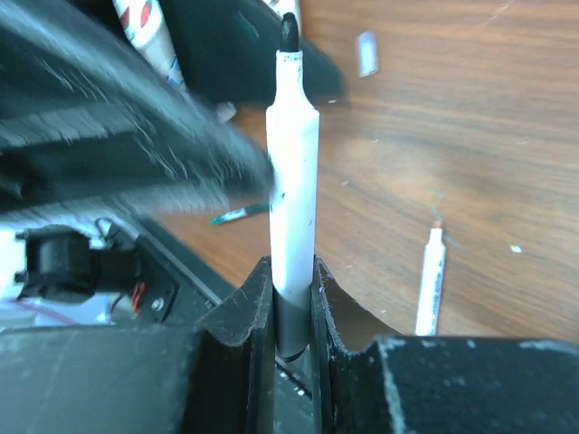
Q1. Which sits closer to the camera, the point at (305, 370) or the point at (272, 27), in this frame?
A1. point at (272, 27)

Q2. What depth would a depth sensor at the camera report for the point at (358, 235) (centimeters)?
A2. 32.3

Q3. Does the point at (256, 387) or the point at (151, 188) sit farther from the camera?
A3. point at (151, 188)

Q4. Using depth, how far is the point at (151, 188) from the point at (303, 257) (centimeters)?
A4. 4.5

Q5. Guess how far the point at (303, 257) is from the lens. (Unit: centimeters)
A5. 10.4

Q6. Along the viewing direction, how far away is the point at (432, 34) (centimeters)?
A6. 30.8

